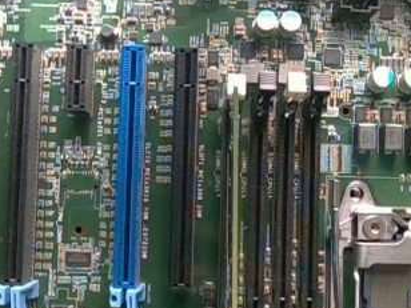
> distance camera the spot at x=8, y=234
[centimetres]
19.9 cm
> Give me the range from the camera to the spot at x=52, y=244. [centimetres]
20.4 cm
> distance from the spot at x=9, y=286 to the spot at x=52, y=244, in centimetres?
2.1 cm
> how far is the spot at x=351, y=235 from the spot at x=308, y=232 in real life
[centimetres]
1.7 cm
